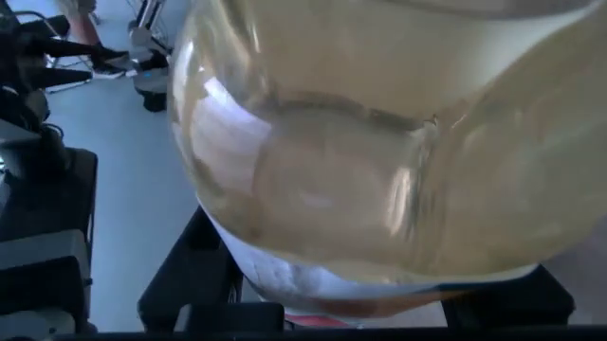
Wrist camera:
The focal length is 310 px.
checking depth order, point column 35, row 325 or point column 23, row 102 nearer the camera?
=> point column 35, row 325
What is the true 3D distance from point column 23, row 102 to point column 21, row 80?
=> around 3.3 centimetres
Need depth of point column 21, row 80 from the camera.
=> around 45.5 centimetres
